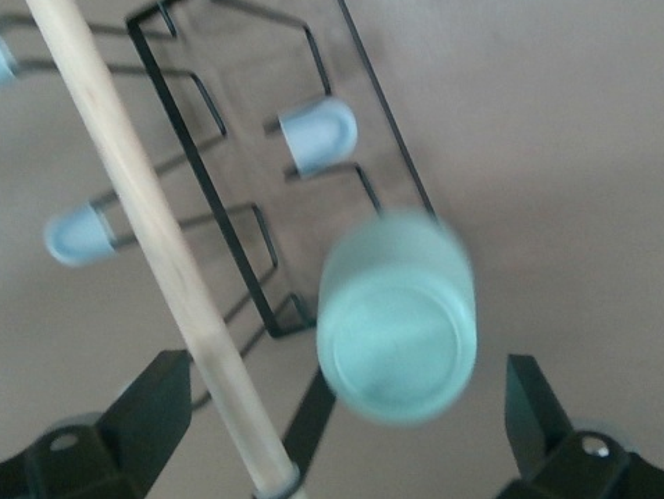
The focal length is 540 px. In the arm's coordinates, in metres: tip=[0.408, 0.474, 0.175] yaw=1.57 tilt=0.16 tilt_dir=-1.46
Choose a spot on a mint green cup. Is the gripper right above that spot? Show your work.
Mint green cup: at (395, 313)
Where the gripper would land: (371, 324)
Error right in the image ≈ 0.009 m
Error up in the image ≈ 0.004 m
Image right, in the arm's axes = (cos(yaw), sin(yaw)) = (cos(1.57), sin(1.57)) = (0.001, 1.000)
Image up, in the arm's axes = (-sin(yaw), cos(yaw)) = (-1.000, 0.001)
Move = error right · image right + error up · image up = 0.009 · (0.001, 1.000) + 0.004 · (-1.000, 0.001) = (-0.004, 0.009) m
Target = tip + move = (0.408, 0.474) + (-0.004, 0.009) = (0.404, 0.483) m
Length of the move = √((-0.004)² + 0.009²) = 0.010 m
Lined up (within 0.02 m)? 0.010 < 0.02, so yes
